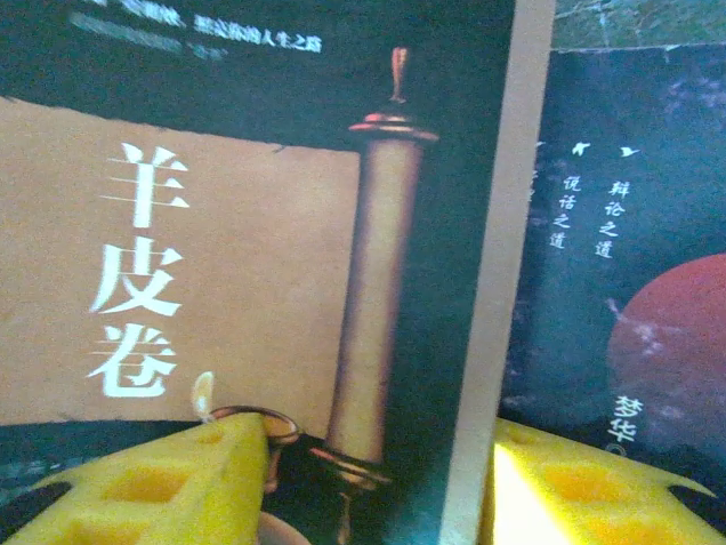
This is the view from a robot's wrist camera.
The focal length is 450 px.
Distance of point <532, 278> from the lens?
That's 89 millimetres.
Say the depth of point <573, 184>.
Somewhere near 86 millimetres.
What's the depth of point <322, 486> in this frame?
Point <322, 486> sits about 91 millimetres away.
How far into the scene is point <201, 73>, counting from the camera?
86 millimetres from the camera.
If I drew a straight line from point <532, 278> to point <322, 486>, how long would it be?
About 60 millimetres, straight-line.
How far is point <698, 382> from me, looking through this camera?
Maybe 74 millimetres.
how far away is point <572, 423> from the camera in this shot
The camera is 84 millimetres from point <572, 423>.
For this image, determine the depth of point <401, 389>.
About 84 millimetres.
